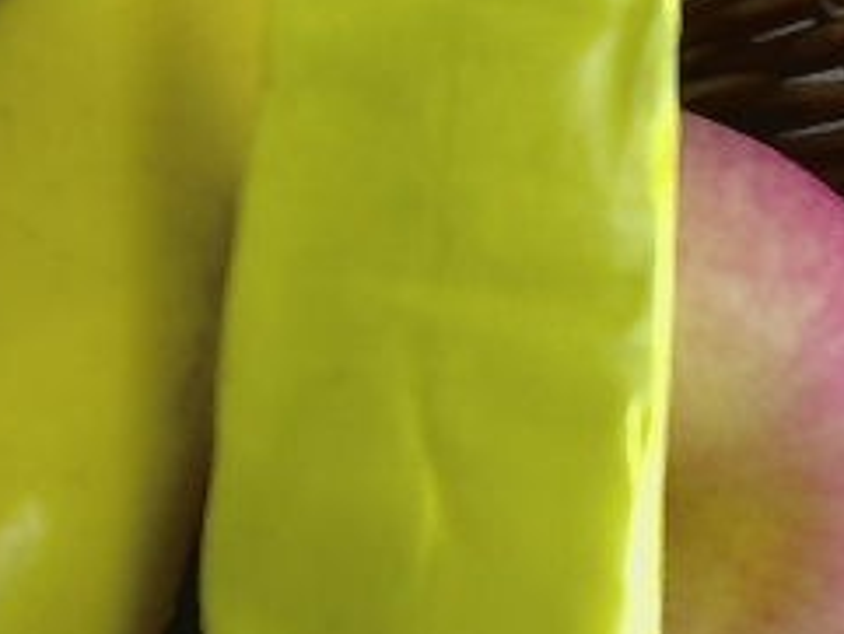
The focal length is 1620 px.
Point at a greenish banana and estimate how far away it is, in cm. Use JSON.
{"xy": [450, 274], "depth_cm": 11.7}
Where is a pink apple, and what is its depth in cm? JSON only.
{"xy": [800, 520], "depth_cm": 14.7}
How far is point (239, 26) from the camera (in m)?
0.154
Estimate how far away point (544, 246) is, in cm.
11.7
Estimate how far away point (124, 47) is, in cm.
14.6
